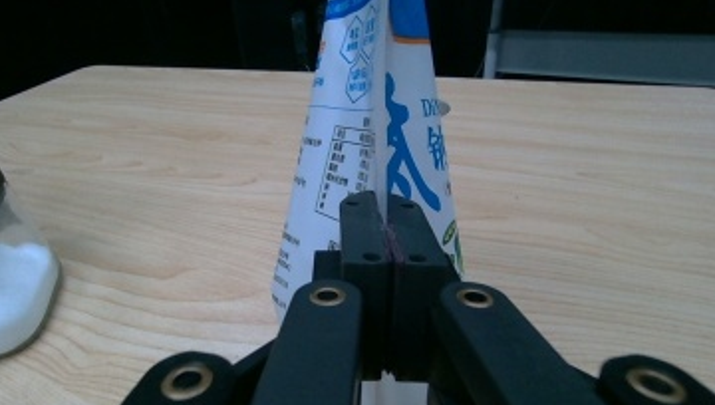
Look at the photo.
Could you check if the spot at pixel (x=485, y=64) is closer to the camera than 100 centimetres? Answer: No.
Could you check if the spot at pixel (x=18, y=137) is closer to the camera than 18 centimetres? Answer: No.
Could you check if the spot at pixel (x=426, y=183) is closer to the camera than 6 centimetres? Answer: No.
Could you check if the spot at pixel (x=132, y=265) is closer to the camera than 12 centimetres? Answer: No.
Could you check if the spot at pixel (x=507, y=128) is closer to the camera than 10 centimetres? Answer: No.
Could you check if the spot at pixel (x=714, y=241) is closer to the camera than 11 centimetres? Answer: No.
